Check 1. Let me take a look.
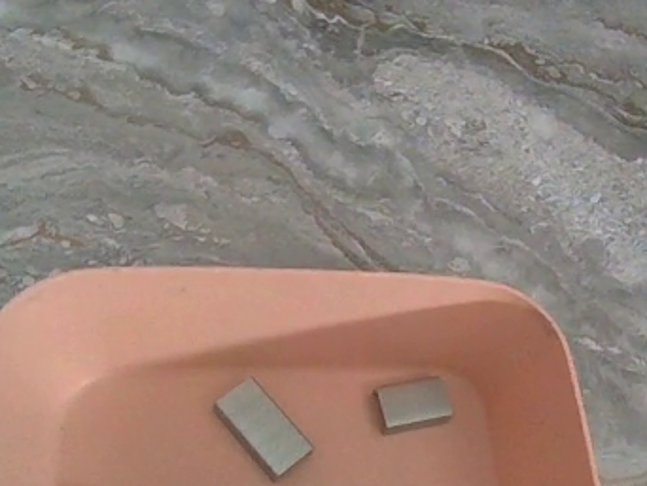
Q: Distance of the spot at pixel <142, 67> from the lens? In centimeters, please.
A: roughly 25.7 cm
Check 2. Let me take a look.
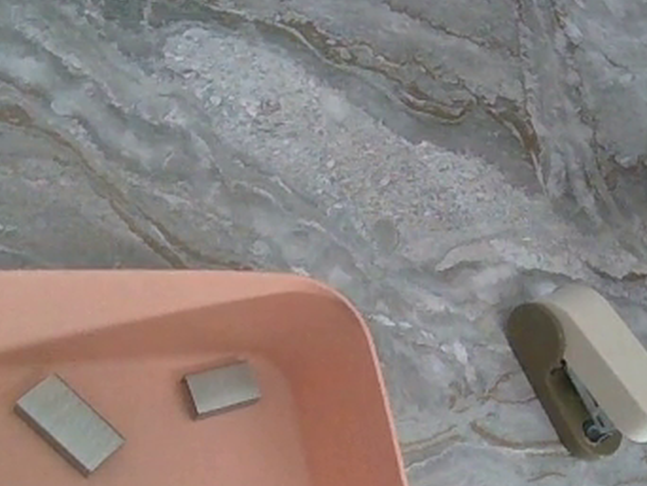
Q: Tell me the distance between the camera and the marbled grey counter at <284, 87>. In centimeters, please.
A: roughly 28.9 cm
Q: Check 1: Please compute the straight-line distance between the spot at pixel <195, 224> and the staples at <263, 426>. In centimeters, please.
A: roughly 6.8 cm
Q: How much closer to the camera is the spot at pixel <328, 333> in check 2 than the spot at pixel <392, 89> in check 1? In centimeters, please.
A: 6.0 cm
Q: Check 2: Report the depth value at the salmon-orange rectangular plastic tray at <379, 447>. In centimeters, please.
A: roughly 19.2 cm
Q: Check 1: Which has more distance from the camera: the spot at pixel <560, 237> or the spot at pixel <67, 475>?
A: the spot at pixel <560, 237>
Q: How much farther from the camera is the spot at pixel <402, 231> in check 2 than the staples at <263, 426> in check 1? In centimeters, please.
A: 8.8 cm
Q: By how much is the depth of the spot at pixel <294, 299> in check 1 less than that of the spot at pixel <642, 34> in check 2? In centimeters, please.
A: 24.0 cm
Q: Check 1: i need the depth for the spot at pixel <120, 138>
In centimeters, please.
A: roughly 24.1 cm
